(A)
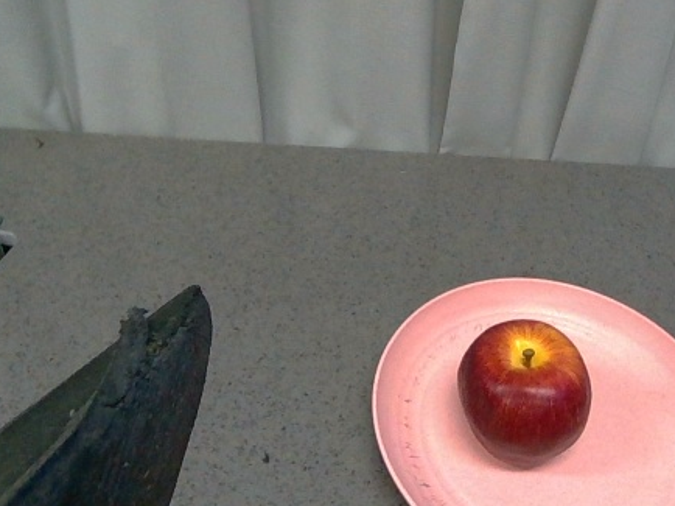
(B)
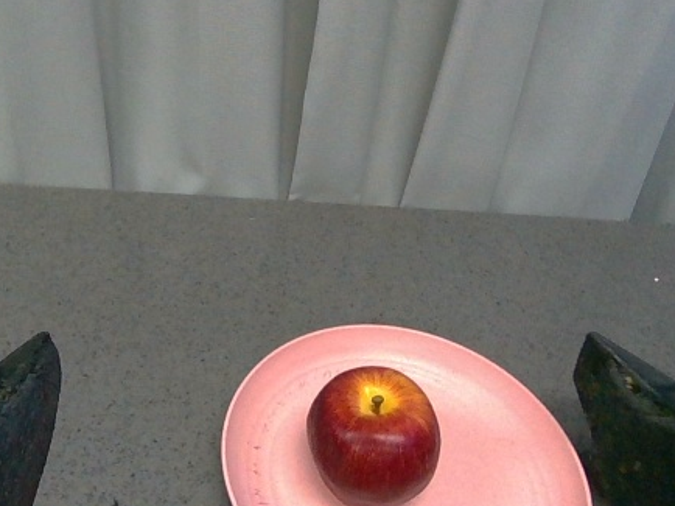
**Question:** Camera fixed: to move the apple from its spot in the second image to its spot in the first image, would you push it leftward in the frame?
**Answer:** No

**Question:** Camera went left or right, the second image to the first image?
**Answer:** Left

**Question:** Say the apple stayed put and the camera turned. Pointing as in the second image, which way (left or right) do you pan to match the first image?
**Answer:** Left

